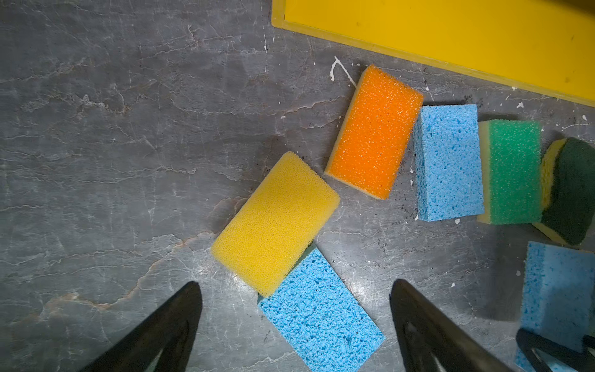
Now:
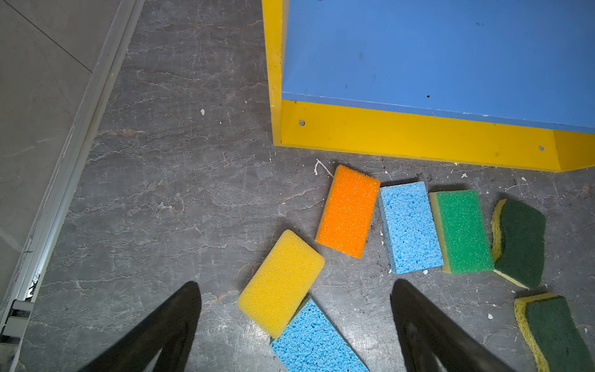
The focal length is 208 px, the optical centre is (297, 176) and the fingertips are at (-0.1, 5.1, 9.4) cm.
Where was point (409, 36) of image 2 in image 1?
out of view
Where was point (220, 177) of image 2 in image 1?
[185, 66]
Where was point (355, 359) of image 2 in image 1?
[367, 320]
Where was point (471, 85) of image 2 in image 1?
out of view
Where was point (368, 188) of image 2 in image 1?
[407, 104]
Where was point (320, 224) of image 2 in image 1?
[334, 150]
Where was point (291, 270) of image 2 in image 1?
[292, 210]
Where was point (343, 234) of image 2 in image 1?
[367, 165]
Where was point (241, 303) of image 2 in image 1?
[218, 250]
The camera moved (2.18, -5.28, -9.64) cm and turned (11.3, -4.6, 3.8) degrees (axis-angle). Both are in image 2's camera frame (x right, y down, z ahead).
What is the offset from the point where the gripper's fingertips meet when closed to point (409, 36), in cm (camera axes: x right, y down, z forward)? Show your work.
In image 1: out of view, so can't triangulate
Estimated depth ~ 22.7 cm
Right of the camera ~ 12.3 cm
Down from the camera ~ -14.2 cm
Offset = (right, down, depth) - fingertips = (12.3, -14.2, 22.7) - (-0.1, 5.1, 9.4) = (12.4, -19.3, 13.3) cm
Is that point where the fingertips would close? no
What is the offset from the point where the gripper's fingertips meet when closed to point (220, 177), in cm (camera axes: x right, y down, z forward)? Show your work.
In image 1: (185, 66)
Lens distortion: small, but non-square pixels can throw off triangulation
Estimated depth ~ 32.3 cm
Right of the camera ~ -11.8 cm
Down from the camera ~ 0.1 cm
Offset = (right, down, depth) - fingertips = (-11.8, 0.1, 32.3) - (-0.1, 5.1, 9.4) = (-11.7, -5.0, 22.9) cm
Is that point where the fingertips would close? no
